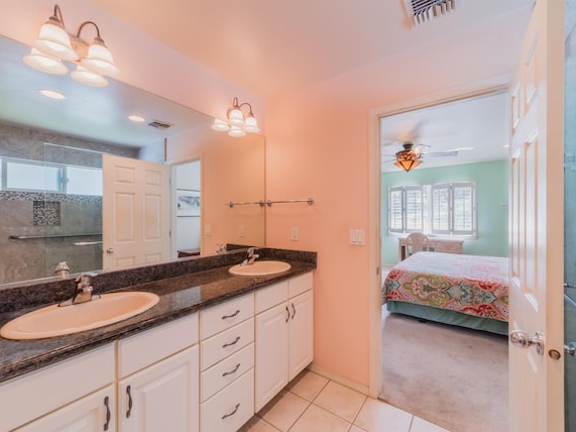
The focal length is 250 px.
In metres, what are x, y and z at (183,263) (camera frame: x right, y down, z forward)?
(-0.73, 0.33, 1.73)

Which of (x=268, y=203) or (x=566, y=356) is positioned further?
(x=268, y=203)

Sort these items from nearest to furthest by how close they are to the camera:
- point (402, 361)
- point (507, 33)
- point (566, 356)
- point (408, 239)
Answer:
1. point (566, 356)
2. point (507, 33)
3. point (402, 361)
4. point (408, 239)

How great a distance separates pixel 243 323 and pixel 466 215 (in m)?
5.67

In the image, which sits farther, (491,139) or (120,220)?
(491,139)

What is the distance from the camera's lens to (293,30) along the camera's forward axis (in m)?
1.48

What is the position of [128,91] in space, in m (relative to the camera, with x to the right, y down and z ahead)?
(-0.94, -0.73, 1.47)

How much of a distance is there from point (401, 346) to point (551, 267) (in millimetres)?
2104

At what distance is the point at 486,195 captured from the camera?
505 centimetres

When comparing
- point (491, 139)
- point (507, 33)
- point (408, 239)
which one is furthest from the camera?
point (408, 239)

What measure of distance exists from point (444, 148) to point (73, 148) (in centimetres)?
472

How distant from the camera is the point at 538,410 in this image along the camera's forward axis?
80cm

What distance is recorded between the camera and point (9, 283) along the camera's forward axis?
3.61 feet

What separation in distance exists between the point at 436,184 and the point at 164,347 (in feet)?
20.1

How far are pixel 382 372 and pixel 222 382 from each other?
1.42 meters

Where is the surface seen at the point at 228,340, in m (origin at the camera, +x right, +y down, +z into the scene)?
(-0.32, 0.67, 1.33)

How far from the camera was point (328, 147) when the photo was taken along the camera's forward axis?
197cm

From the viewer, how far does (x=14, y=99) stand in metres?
1.16

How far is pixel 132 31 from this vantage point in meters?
1.47

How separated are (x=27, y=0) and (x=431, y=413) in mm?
3133

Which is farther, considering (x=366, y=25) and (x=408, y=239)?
(x=408, y=239)

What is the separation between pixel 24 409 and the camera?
2.37 ft

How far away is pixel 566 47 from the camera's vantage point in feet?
3.56
